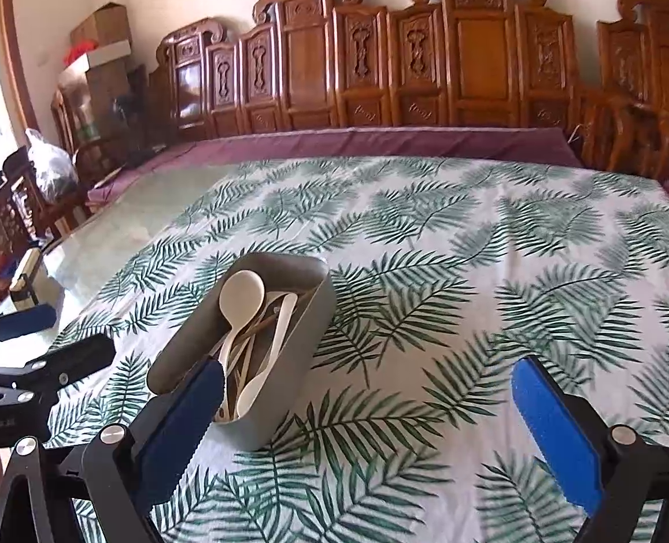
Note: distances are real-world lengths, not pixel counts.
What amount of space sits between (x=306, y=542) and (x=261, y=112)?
159.2 cm

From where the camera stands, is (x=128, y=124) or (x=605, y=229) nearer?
(x=605, y=229)

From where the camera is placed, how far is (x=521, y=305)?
13.47 inches

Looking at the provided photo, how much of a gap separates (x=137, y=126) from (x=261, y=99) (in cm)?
79.5

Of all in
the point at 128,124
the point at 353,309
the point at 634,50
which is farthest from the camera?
the point at 128,124

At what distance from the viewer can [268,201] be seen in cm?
64.3

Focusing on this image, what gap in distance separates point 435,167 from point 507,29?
821 mm

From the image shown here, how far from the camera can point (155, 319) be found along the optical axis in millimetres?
434

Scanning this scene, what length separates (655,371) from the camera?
0.229 m

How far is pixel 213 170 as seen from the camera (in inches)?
34.05

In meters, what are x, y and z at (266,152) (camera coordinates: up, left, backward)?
(0.433, 0.256, -1.240)

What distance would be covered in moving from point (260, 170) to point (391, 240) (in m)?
0.441

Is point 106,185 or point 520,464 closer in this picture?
point 520,464

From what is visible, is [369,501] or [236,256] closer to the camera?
[369,501]

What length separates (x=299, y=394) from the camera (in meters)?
0.314

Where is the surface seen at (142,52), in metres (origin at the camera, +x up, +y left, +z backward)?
(1.275, 1.184, -1.601)

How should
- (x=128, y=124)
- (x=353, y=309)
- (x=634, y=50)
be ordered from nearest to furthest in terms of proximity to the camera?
(x=353, y=309) → (x=634, y=50) → (x=128, y=124)

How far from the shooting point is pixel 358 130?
125.7 cm

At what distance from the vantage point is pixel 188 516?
22.7 centimetres

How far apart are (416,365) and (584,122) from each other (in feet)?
3.190

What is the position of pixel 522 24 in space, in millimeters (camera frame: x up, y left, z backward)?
(869, -637, -893)

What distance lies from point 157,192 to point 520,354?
878mm

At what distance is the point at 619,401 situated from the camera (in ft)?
0.736
